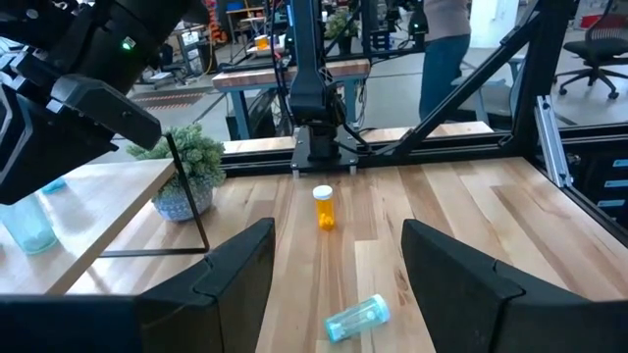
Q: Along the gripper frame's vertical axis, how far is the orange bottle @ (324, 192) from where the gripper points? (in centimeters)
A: Down: 11.1 cm.
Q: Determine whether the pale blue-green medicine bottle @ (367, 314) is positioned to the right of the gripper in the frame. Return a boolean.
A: True
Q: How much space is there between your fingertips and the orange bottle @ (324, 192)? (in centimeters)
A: Around 32.7 cm.
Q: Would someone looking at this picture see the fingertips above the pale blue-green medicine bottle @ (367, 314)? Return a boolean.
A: True.
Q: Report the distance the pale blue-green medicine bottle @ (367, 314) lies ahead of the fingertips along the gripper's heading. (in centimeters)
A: Around 15.4 cm.
